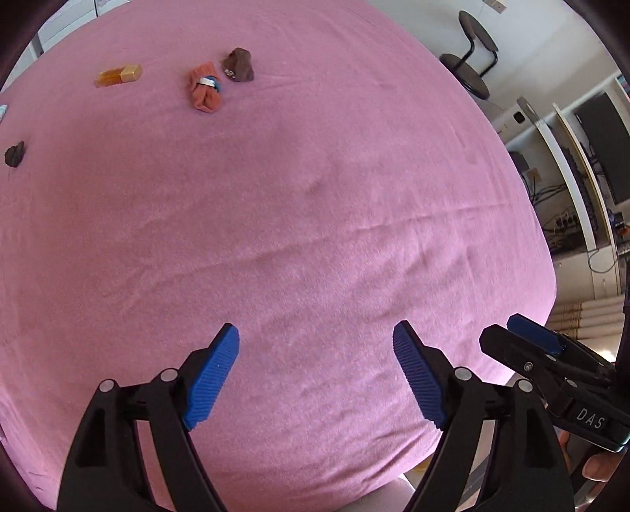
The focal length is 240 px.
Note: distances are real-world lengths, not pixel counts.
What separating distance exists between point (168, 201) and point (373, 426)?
0.371 metres

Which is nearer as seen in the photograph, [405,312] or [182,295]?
[182,295]

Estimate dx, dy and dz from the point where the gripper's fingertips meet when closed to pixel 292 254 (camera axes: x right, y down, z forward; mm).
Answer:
(-26, -45, 137)

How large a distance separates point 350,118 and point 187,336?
37.4 cm

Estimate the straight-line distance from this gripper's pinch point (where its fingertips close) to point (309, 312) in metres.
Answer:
0.131

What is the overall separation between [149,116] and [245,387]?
40.0cm

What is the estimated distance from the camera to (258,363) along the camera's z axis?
0.773 feet

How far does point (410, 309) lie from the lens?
28.7 centimetres

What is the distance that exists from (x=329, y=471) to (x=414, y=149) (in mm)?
486

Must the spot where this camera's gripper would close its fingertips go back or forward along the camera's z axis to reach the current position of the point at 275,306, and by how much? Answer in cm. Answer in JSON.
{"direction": "forward", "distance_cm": 12.2}

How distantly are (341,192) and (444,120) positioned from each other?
13.12 inches

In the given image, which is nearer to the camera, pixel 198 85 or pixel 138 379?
pixel 138 379

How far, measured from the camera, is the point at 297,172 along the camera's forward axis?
0.289 metres

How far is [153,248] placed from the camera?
231mm

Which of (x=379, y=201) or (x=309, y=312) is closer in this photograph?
(x=309, y=312)

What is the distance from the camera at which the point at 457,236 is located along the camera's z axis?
0.331 metres

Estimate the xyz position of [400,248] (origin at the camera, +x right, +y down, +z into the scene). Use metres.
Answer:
(0.109, -0.020, 0.302)

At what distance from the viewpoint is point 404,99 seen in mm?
374

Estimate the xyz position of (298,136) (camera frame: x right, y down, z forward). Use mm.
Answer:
(-25, -173, 300)

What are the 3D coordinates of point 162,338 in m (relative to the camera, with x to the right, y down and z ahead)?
(-0.167, 0.082, 0.216)

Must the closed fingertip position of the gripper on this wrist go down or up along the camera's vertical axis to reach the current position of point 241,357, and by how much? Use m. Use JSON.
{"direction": "down", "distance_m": 0.064}

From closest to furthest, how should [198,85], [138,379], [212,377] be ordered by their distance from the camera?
1. [212,377]
2. [138,379]
3. [198,85]

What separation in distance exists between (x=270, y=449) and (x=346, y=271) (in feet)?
0.758

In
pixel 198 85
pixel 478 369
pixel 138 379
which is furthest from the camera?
pixel 478 369

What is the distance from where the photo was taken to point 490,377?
0.967 feet

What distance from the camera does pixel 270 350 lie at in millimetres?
242

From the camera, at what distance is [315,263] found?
0.890 ft
